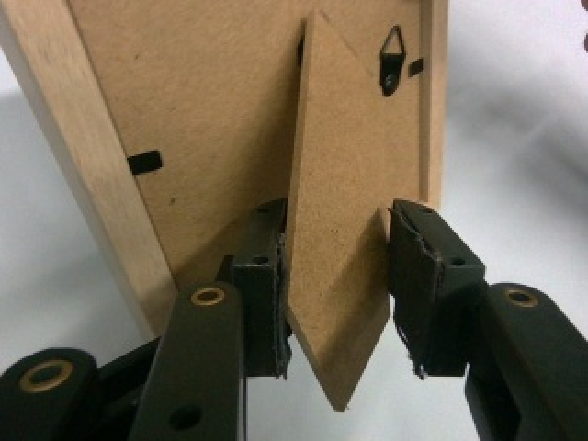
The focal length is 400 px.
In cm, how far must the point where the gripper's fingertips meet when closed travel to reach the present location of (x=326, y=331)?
4.0

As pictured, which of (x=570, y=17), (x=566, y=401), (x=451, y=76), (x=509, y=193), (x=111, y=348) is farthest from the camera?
(x=570, y=17)

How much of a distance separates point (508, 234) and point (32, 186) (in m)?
0.208

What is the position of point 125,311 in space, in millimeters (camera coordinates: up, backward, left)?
(-30, -130, 54)

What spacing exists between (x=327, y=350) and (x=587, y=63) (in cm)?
36.7

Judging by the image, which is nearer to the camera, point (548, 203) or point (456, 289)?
point (456, 289)

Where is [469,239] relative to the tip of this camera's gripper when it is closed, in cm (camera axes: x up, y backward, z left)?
(-0.2, -7.5, -7.2)

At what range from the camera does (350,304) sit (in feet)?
0.270

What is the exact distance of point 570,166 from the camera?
242 millimetres

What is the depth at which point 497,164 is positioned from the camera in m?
0.221

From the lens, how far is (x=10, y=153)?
14.3cm

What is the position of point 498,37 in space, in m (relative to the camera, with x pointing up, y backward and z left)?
(0.136, -0.290, -0.152)

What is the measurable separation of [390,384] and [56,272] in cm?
12.1

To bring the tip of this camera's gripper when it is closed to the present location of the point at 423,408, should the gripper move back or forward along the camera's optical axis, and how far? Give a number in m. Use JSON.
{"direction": "forward", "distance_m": 0.030}

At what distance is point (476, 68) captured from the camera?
26.0 centimetres

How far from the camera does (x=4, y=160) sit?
14.1 cm

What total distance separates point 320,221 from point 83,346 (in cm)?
8.9

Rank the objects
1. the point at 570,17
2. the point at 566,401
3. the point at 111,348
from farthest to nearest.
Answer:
the point at 570,17 → the point at 111,348 → the point at 566,401

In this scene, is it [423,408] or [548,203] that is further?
[548,203]

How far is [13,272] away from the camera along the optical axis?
4.95 inches

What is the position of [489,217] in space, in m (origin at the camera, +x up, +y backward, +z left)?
(0.001, -0.200, -0.099)

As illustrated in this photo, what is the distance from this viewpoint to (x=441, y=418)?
0.144 meters

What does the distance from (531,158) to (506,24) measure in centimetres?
13.7

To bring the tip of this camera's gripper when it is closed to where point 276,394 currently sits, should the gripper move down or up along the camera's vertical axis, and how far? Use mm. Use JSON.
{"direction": "down", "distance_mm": 50}

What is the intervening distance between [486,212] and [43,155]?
0.648ft

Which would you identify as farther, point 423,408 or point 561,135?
point 561,135

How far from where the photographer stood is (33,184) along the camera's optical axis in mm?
140
